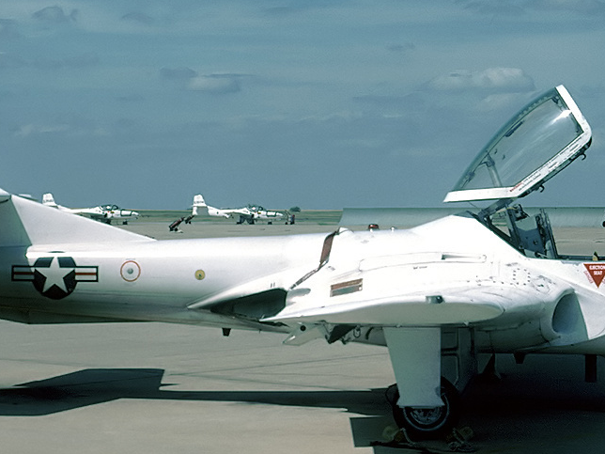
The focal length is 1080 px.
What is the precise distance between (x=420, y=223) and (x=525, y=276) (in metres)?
2.13

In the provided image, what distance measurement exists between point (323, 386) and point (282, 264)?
191cm

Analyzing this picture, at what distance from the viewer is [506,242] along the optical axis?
997 centimetres

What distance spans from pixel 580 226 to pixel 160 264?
420 cm

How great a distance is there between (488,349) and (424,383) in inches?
57.5

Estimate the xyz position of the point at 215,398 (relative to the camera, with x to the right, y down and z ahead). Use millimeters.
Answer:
(-902, 1781, 11279)

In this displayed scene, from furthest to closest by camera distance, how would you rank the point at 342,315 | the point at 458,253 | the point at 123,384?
the point at 123,384, the point at 458,253, the point at 342,315

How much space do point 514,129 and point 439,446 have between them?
11.1ft

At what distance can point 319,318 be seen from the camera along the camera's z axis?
7.98 meters

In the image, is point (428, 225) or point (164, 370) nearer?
point (428, 225)

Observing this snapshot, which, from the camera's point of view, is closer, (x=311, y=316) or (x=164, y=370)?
(x=311, y=316)

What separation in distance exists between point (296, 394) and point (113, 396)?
192 cm

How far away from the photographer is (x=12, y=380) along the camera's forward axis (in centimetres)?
1260

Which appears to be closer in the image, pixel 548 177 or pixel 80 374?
pixel 548 177

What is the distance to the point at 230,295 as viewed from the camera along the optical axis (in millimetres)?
10678

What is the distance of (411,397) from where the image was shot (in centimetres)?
865

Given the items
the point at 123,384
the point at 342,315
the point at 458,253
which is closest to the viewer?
the point at 342,315

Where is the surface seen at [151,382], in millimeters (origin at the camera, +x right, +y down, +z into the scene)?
(-1714, 1768, 12397)

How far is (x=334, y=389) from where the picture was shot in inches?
464

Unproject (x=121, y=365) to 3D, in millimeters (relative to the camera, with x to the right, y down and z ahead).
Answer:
(-2287, 1753, 13821)

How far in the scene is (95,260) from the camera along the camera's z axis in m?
11.1

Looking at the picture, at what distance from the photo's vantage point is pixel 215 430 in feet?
31.2

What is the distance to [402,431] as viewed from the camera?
29.4ft
